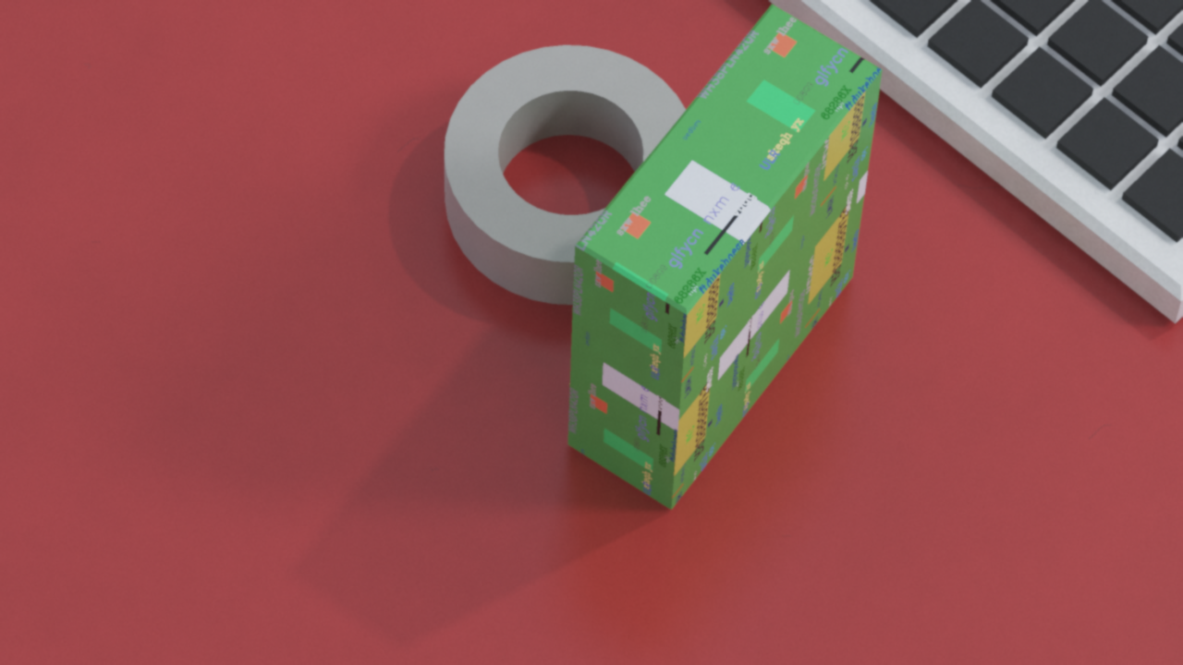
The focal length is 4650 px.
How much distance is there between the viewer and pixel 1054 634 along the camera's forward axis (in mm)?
987

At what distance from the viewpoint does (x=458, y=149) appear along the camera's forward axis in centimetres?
101.9

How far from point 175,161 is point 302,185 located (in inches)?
1.15

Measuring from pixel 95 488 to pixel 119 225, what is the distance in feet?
0.21

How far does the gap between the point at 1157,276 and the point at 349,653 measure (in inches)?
7.68

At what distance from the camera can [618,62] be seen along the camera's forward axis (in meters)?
1.03

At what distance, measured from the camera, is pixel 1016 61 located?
1039 millimetres

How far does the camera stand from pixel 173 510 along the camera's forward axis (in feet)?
3.27

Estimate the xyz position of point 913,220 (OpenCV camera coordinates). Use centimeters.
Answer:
(7.2, -2.5, 103.5)

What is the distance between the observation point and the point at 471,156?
101.8cm

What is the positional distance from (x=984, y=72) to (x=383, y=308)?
0.14 m

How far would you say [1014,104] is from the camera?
1.03 m

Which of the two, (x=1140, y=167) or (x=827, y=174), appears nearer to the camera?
(x=827, y=174)

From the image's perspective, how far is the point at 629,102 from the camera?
3.366 ft

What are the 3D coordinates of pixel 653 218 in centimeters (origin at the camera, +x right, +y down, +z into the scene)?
(1.3, -2.3, 93.2)

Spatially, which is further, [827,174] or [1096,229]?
[1096,229]
